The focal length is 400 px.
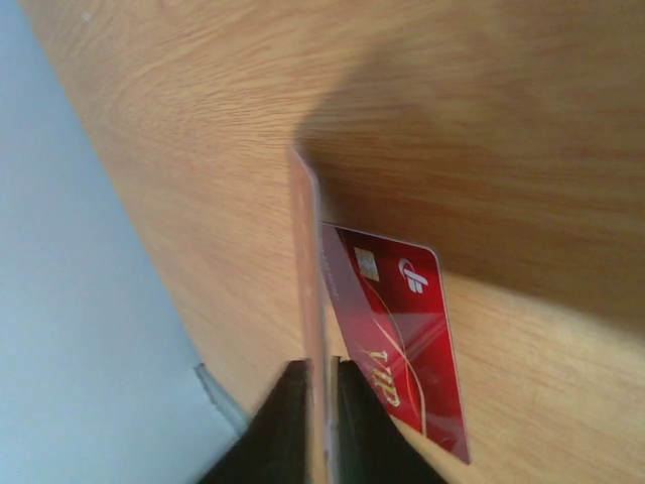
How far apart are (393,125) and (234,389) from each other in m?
0.408

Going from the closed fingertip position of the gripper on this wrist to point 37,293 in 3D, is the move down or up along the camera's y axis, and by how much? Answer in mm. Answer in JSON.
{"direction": "down", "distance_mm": 30}

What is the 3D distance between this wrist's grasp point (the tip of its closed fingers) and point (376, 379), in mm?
64

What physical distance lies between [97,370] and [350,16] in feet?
1.863

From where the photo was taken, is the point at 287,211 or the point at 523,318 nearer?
the point at 523,318

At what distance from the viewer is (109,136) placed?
32.2 cm

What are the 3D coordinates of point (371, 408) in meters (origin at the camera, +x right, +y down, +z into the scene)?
(0.009, 0.028, 0.066)

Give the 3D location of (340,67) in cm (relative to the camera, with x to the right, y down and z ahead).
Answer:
(0.5, -4.0, 9.3)

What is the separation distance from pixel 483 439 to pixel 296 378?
7.3 centimetres

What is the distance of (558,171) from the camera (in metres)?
0.066

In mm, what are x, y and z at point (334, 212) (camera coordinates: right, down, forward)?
(4, -8, 123)

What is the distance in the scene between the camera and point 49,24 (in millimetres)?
299

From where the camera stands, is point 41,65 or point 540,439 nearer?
point 540,439

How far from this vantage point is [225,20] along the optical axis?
0.120m

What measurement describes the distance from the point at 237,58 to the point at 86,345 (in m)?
0.502

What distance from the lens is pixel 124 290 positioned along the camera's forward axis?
0.515 metres

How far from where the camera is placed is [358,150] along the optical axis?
0.101m

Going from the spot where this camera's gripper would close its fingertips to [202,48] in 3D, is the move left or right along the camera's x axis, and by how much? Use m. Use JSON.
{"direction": "left", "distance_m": 0.042}

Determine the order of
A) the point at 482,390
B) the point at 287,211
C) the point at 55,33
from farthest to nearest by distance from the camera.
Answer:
the point at 55,33, the point at 287,211, the point at 482,390

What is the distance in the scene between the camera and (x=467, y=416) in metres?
0.119

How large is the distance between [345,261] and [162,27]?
0.117 meters

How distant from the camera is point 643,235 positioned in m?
0.060

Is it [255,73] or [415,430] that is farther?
[415,430]

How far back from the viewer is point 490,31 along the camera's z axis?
0.064 meters

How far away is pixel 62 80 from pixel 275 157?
1.126 ft

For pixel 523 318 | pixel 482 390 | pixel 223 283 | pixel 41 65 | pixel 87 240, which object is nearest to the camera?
pixel 523 318

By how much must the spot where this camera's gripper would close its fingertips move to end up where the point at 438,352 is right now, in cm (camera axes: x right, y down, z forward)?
(3.4, -0.1, 2.0)
